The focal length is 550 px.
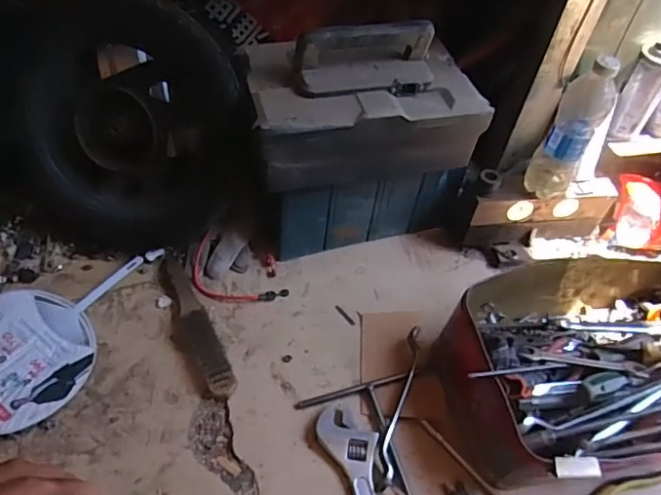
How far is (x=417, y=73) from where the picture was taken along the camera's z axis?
757mm

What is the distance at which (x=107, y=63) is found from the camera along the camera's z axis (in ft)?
2.755

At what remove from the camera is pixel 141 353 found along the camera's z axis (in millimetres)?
777

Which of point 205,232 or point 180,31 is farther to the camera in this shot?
point 205,232

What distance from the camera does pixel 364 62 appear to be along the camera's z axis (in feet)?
2.486

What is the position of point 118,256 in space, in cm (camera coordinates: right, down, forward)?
(-33.8, 1.5, 87.7)

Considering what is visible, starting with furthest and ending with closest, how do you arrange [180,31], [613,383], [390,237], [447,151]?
[390,237] > [447,151] > [180,31] > [613,383]

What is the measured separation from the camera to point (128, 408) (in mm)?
721

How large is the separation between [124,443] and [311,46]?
1.827 ft

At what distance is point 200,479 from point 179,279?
0.301m

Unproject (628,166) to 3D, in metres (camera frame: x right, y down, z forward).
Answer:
(0.522, -0.143, 0.963)

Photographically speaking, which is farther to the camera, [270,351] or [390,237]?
[390,237]

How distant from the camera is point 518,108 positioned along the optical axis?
856mm

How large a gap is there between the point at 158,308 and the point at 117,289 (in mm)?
73

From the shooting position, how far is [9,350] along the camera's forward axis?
76.0 centimetres

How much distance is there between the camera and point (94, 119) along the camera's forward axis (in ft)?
2.624

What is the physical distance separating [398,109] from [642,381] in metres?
0.454

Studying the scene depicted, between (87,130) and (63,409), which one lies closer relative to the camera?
(63,409)

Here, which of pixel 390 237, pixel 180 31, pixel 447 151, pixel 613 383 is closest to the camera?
pixel 613 383

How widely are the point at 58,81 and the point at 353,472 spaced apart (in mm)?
669

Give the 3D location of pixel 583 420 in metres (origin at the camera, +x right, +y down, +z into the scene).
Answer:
(0.298, 0.204, 0.647)

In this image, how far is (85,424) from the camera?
27.67 inches

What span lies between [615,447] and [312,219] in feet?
1.650
